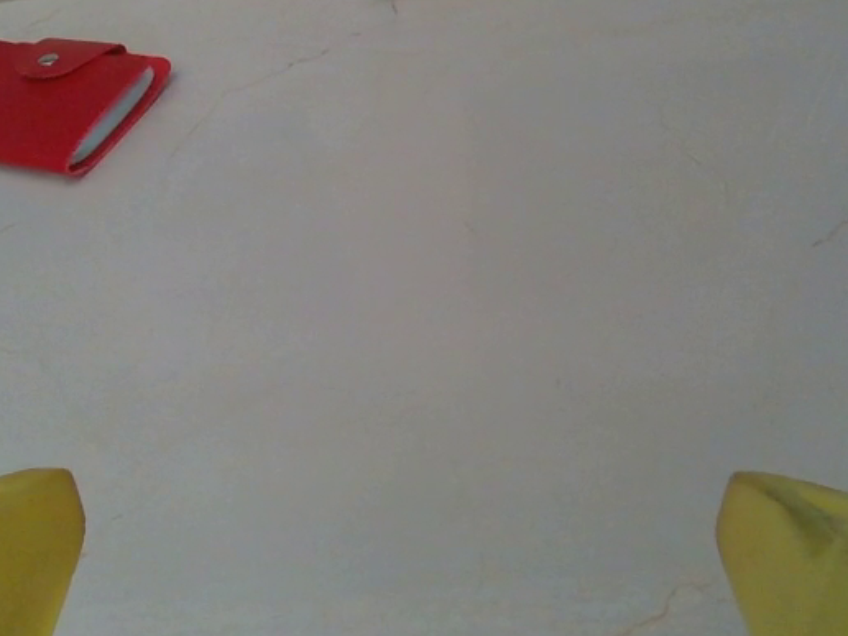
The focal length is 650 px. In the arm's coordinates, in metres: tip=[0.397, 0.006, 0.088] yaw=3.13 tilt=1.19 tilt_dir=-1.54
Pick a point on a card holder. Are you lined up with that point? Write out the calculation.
Card holder: at (50, 106)
Where the gripper would land if lowered vertically: (435, 627)
Error right in the picture ≈ -0.166 m
Error up in the picture ≈ 0.212 m
Picture right, in the arm's axes = (cos(yaw), sin(yaw)) = (cos(3.13), sin(3.13)) = (-1.000, 0.012)
Picture up, in the arm's axes = (-sin(yaw), cos(yaw)) = (-0.012, -1.000)
Move = error right × picture right + error up × picture up = -0.166 × (-1.000, 0.012) + 0.212 × (-0.012, -1.000) = (0.163, -0.214) m
Target = tip + move = (0.397, 0.006) + (0.163, -0.214) = (0.560, -0.208) m
Distance to move = √(0.163² + (-0.214)²) = 0.269 m
Lined up (within 0.02 m)? 0.269 ≥ 0.02, so no
